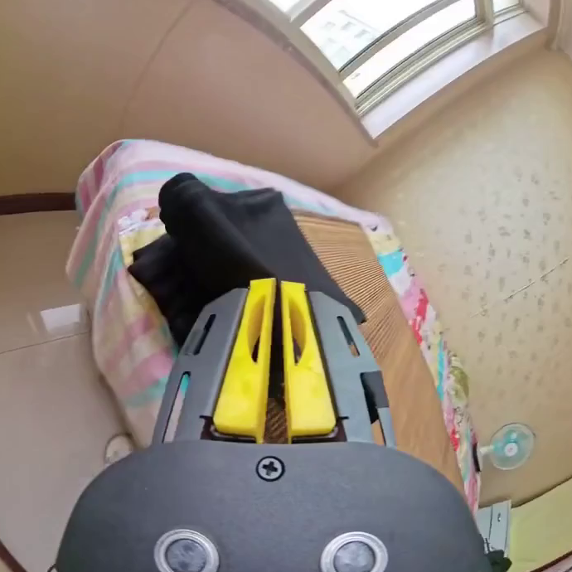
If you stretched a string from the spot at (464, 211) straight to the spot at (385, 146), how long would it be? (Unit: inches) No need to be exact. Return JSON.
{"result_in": 34}
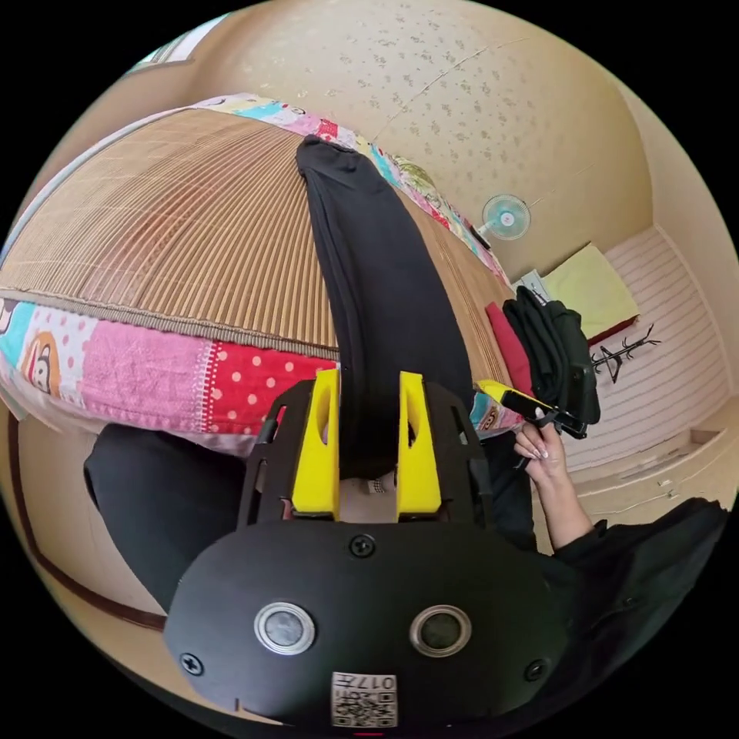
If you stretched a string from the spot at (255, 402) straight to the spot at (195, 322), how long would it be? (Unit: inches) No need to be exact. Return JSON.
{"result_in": 4}
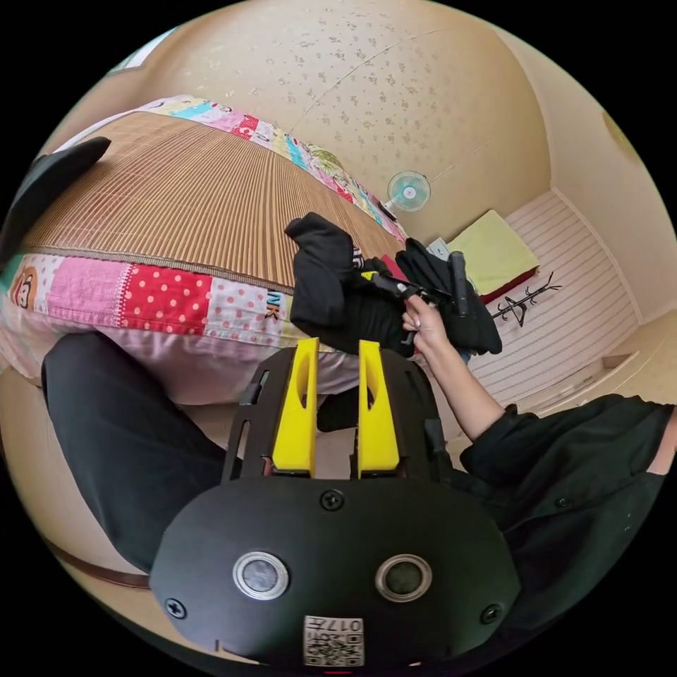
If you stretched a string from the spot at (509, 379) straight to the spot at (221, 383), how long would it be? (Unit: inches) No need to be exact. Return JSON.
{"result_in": 128}
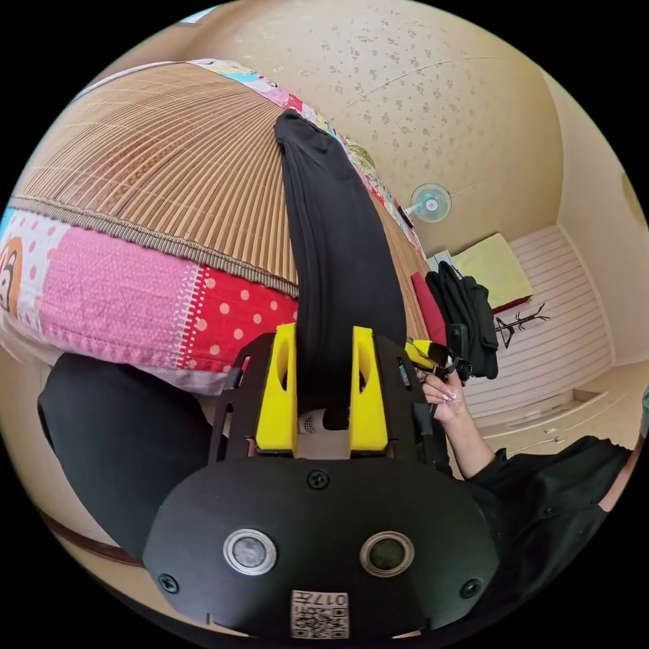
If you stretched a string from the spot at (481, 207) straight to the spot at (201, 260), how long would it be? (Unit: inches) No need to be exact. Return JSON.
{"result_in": 125}
